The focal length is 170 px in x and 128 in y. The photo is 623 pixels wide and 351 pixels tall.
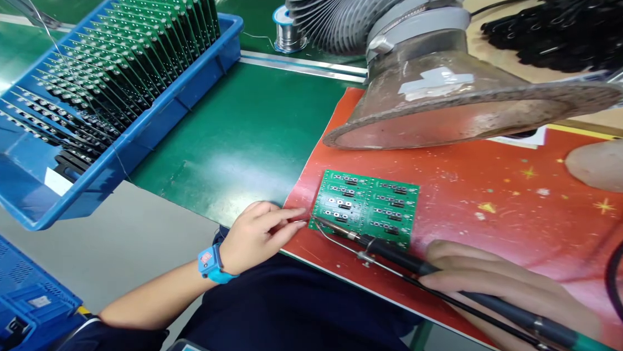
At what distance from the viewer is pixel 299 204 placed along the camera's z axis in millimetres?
271

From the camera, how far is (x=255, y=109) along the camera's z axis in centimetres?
30.2

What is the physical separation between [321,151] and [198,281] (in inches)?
11.39

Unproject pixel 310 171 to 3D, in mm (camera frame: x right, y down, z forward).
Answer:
(-4, -9, 286)

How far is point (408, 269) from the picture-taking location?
0.198m

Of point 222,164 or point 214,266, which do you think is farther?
point 222,164

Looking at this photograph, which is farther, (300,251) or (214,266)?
(300,251)

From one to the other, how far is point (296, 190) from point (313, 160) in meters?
0.070

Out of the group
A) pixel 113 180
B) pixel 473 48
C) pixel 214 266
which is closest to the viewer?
pixel 214 266

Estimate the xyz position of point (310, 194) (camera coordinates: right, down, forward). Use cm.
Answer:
(-0.4, 3.8, 27.8)

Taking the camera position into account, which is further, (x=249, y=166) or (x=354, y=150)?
(x=354, y=150)

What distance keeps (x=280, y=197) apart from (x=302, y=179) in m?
0.051

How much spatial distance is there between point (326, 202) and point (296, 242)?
3.42 inches

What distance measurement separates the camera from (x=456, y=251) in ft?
0.664

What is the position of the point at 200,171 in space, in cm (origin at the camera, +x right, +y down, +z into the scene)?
(-18.8, -0.9, 25.7)

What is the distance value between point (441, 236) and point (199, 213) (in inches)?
13.19

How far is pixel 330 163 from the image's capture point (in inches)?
11.62

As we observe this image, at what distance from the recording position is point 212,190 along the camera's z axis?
0.252 meters

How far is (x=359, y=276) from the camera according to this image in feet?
0.861

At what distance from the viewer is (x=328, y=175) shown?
27.8cm

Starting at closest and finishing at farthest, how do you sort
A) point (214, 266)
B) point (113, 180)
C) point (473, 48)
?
point (214, 266) < point (113, 180) < point (473, 48)

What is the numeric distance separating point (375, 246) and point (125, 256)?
1362mm

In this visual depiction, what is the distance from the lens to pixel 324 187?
0.270 metres
